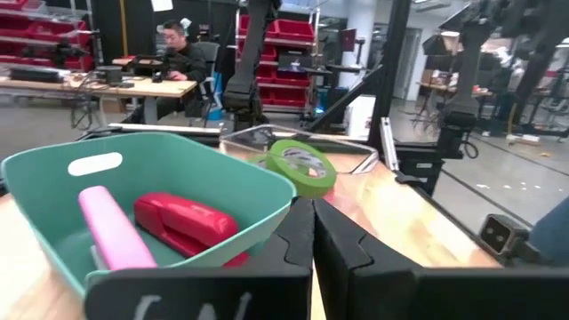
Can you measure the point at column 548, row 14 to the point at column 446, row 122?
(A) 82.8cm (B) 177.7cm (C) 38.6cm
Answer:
(C)
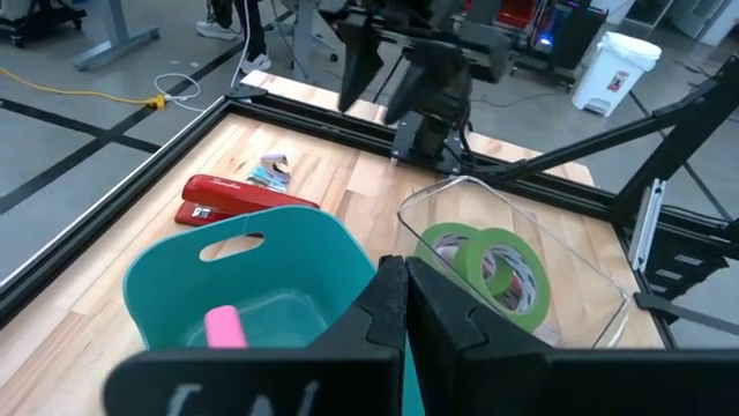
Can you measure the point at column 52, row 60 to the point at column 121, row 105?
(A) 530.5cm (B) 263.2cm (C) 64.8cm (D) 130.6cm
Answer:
(C)
